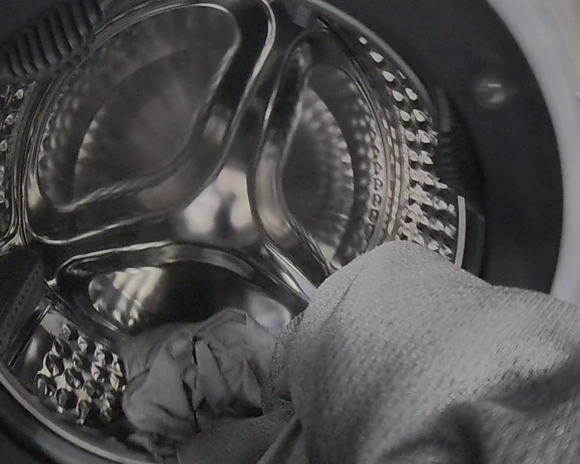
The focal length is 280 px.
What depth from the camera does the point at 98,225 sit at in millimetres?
309

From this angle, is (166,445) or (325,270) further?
(325,270)

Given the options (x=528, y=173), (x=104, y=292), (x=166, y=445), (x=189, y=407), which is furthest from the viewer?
(x=104, y=292)

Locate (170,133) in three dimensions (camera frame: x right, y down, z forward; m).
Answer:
(-0.131, -0.105, 0.292)

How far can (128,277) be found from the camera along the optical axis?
342 mm

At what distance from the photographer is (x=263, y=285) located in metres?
0.377

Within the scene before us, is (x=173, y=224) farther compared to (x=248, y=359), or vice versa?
(x=173, y=224)

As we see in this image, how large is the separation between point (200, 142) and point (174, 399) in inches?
10.02

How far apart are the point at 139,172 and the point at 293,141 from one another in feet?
0.579

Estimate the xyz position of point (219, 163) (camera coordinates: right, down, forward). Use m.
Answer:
(-0.078, -0.075, 0.308)

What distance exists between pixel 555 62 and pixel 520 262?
9.2cm

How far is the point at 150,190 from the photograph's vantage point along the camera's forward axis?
30.3 cm

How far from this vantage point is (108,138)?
28.5 centimetres

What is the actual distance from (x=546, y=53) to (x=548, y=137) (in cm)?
2.8

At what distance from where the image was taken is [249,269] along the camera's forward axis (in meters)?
0.363

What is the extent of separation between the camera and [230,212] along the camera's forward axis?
1.094ft

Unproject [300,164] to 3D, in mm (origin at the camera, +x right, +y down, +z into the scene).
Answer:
(11, -83, 340)

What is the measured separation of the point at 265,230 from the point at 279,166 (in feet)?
0.258

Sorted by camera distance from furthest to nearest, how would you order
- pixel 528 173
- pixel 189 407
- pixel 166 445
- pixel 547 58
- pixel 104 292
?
1. pixel 104 292
2. pixel 189 407
3. pixel 166 445
4. pixel 528 173
5. pixel 547 58

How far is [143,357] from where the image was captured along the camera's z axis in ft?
0.786

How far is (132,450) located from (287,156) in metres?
0.322

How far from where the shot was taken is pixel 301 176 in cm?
34.4
